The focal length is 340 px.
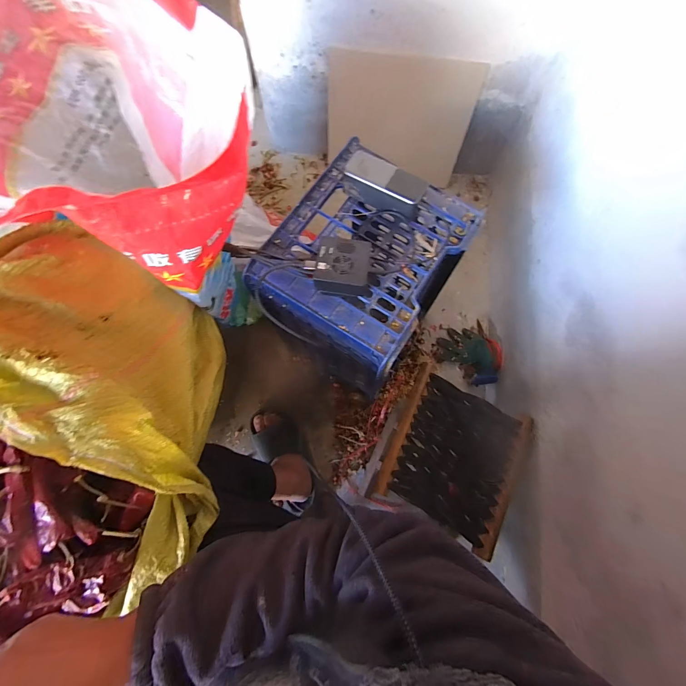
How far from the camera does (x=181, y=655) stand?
0.862 feet

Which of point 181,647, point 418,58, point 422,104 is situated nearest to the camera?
point 181,647

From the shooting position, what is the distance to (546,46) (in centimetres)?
74.7

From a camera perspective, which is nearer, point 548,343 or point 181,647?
point 181,647

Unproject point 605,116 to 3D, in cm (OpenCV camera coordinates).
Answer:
(46.3, -39.9, 59.6)

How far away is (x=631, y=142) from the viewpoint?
53.2cm

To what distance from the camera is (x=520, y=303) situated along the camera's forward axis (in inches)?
31.79

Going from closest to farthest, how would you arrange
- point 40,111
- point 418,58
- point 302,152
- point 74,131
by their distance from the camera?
1. point 40,111
2. point 74,131
3. point 418,58
4. point 302,152

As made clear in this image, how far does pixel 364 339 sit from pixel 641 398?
0.385 metres

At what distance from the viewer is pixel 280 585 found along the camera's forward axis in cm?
30.0

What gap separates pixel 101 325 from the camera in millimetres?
450

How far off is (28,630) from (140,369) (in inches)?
10.78

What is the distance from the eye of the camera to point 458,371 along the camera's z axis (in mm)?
950

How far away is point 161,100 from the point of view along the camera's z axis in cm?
40.4

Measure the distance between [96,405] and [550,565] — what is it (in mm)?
731

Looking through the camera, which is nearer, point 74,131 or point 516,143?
point 74,131

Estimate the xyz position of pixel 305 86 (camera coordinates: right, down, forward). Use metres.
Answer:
(-0.103, -0.708, 0.930)

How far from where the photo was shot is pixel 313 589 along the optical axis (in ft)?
0.983

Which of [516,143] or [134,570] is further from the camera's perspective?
[516,143]

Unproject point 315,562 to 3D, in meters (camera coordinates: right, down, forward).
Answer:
(-0.025, 0.205, 0.316)

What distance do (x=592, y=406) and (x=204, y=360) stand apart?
62.2 cm

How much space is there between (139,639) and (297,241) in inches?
19.87

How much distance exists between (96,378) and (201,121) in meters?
0.333
